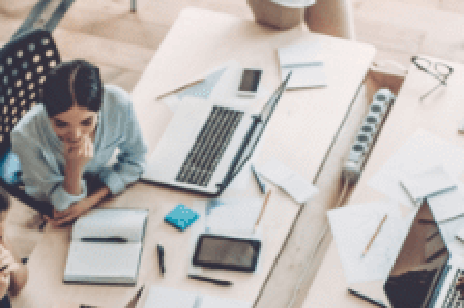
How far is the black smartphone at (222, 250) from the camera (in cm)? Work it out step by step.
Edge pixels: (194, 249), (259, 256)
Real size across the line of sight ≈ 18.6 cm
Apparent size = sqrt((259 - 194)^2 + (256 - 249)^2) = 65 px
Focal length ≈ 1200 px
Depth = focal length * real size / apparent size = 1200 * 18.6 / 65 = 343.4 cm
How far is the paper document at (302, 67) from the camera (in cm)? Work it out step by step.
Edge pixels: (298, 39), (308, 89)
Real size across the line of sight ≈ 16.8 cm
Apparent size = sqrt((308 - 298)^2 + (89 - 39)^2) = 51 px
Depth = focal length * real size / apparent size = 1200 * 16.8 / 51 = 395.3 cm
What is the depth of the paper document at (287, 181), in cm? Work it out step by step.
Edge pixels: (254, 160), (311, 198)
Real size across the line of sight ≈ 20.7 cm
Apparent size = sqrt((311 - 254)^2 + (198 - 160)^2) = 69 px
Depth = focal length * real size / apparent size = 1200 * 20.7 / 69 = 360.0 cm
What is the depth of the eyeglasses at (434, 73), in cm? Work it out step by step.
Edge pixels: (409, 60), (452, 75)
Real size across the line of sight ≈ 15.0 cm
Apparent size = sqrt((452 - 409)^2 + (75 - 60)^2) = 46 px
Depth = focal length * real size / apparent size = 1200 * 15.0 / 46 = 391.3 cm
